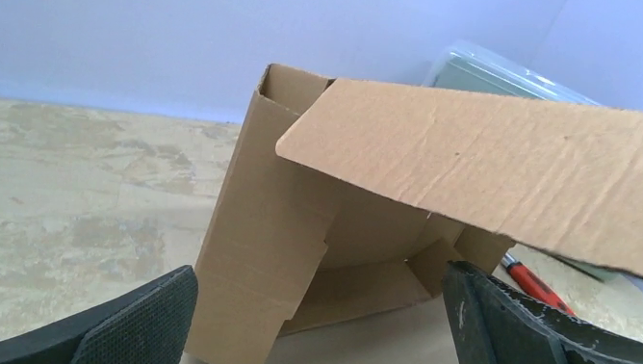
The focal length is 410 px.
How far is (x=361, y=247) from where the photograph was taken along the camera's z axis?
1.415 feet

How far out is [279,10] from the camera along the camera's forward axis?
616mm

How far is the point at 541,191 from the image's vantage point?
0.367 ft

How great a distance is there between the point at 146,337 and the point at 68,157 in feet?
1.36

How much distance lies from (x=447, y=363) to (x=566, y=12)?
795mm

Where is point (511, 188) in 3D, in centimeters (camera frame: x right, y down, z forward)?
(5.6, 0.2, 11.7)

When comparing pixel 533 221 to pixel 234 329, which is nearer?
pixel 533 221

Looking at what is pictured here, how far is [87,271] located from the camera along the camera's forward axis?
341mm

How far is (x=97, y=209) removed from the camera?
40.2 cm

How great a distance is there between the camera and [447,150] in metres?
0.14

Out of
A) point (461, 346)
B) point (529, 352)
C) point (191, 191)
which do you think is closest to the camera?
point (529, 352)

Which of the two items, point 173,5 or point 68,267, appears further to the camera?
point 173,5

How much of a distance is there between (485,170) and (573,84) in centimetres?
85.3

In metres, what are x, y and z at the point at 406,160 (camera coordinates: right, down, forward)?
(0.030, -0.008, 0.144)

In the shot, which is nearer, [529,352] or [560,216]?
[529,352]

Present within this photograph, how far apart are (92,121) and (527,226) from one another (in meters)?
0.54

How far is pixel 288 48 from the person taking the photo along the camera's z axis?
2.144 feet

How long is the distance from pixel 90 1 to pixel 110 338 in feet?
1.79

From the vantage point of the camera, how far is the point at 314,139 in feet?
0.57

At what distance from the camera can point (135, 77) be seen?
1.919ft

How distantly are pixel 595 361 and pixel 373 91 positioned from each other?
14.2cm

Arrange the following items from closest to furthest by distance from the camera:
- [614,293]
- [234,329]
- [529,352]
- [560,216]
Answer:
[529,352], [560,216], [234,329], [614,293]

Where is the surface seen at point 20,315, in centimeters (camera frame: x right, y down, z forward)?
(-20.8, 9.3, 29.4)
